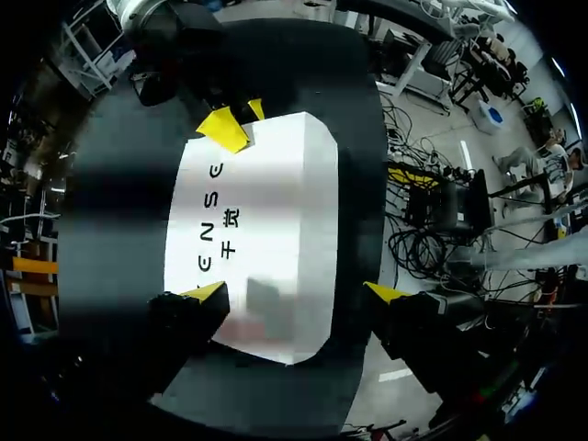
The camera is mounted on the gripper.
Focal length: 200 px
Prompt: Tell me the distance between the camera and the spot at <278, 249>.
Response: 12.3 centimeters

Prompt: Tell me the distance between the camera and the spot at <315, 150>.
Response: 14.1 centimeters

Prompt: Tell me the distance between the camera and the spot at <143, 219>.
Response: 20.3 centimeters

